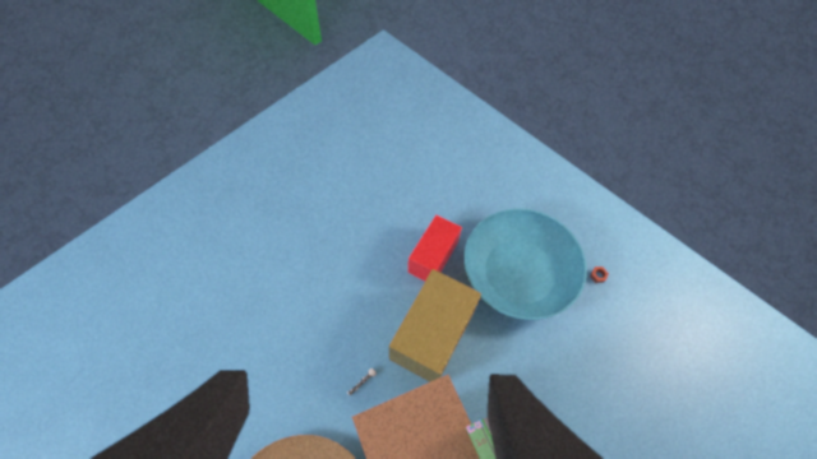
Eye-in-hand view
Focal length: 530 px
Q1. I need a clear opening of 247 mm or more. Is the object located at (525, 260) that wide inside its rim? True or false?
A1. False.

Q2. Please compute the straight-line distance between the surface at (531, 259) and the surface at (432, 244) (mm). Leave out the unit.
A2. 138

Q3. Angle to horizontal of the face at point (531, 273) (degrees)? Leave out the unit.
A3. 0

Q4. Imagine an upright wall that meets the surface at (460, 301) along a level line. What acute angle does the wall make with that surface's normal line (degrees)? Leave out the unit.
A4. 0

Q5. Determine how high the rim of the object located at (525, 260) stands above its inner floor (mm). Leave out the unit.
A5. 31

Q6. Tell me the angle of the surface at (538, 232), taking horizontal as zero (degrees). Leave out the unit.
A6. 39

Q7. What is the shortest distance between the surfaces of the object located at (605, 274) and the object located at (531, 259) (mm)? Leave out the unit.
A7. 27

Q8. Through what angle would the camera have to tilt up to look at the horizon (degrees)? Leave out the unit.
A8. 61

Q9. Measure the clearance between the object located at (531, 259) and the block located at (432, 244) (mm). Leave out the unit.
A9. 13

